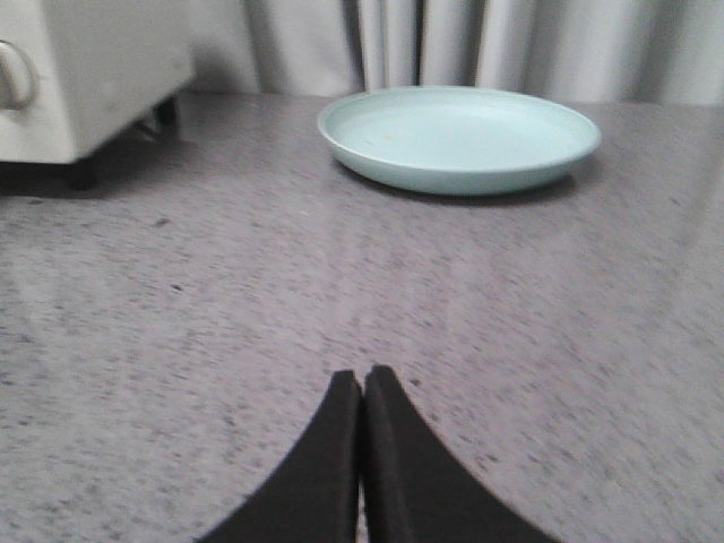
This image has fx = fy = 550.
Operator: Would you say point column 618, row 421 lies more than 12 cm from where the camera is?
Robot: yes
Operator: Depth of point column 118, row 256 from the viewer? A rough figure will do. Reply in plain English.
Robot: The estimated depth of point column 118, row 256 from the camera is 29 cm.
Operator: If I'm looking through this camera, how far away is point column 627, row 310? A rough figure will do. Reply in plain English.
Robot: From where the picture was taken, point column 627, row 310 is about 26 cm away.
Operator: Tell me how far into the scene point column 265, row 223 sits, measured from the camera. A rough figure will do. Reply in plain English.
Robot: Along the camera's viewing axis, point column 265, row 223 is 33 cm out.
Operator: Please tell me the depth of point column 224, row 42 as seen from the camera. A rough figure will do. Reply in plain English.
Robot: The estimated depth of point column 224, row 42 from the camera is 57 cm.
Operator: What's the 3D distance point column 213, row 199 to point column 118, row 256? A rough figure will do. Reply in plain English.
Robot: The vector from point column 213, row 199 to point column 118, row 256 has a length of 8 cm.
